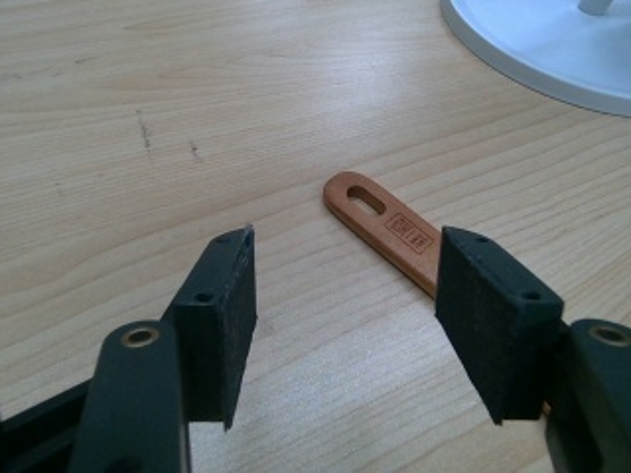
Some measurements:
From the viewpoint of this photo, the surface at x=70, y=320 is 158 mm away.
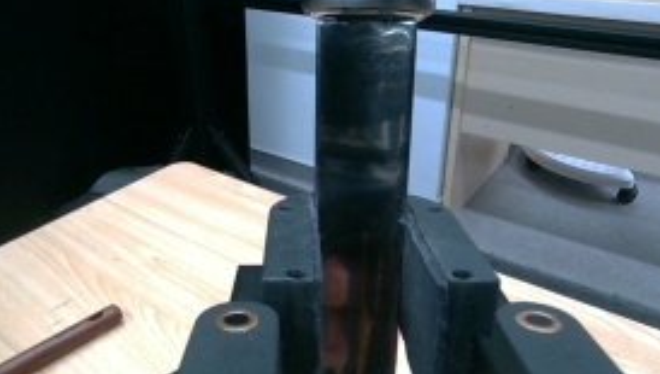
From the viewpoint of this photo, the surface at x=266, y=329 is 67 mm away.
